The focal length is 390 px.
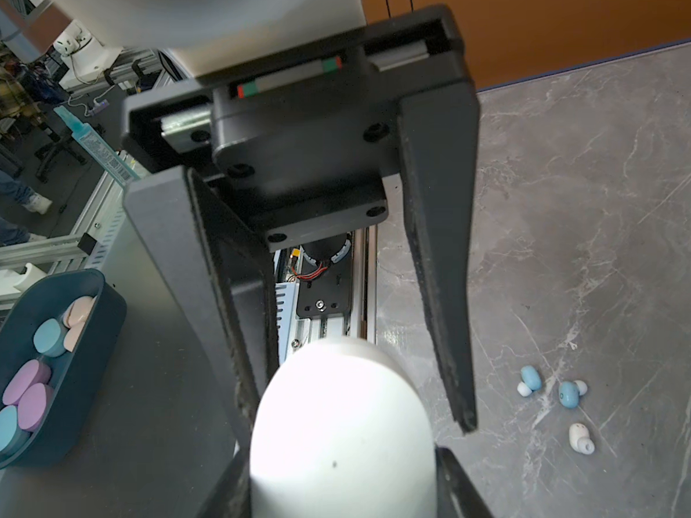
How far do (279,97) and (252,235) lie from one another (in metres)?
0.054

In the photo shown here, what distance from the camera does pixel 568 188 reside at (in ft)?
1.556

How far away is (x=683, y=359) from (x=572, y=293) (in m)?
0.101

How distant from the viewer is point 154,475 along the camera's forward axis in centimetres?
44.1

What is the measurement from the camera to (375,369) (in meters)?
0.084

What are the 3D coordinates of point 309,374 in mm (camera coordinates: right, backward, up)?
(-8, -84, -23)

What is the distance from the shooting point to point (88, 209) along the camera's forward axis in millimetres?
774

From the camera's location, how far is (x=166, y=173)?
10.3cm

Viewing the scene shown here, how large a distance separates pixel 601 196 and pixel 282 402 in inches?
19.52

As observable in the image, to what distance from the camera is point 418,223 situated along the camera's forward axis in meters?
0.098

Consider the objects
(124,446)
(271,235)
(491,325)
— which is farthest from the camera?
(124,446)

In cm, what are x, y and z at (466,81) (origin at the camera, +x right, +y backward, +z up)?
(3.0, -9.6, 4.2)

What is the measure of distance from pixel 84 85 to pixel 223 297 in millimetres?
1332

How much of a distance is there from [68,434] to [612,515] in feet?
1.859

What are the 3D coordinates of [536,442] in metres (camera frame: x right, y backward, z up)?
(0.168, -0.349, -0.151)

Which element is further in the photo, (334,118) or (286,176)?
(286,176)

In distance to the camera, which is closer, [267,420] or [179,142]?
[267,420]

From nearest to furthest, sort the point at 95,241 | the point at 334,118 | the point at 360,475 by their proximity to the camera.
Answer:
the point at 360,475, the point at 334,118, the point at 95,241

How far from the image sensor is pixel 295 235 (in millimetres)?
152

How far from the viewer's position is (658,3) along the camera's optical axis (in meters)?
0.549

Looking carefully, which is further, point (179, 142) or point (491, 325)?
point (491, 325)

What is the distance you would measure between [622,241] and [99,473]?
2.086 feet

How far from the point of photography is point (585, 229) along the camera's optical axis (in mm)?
440
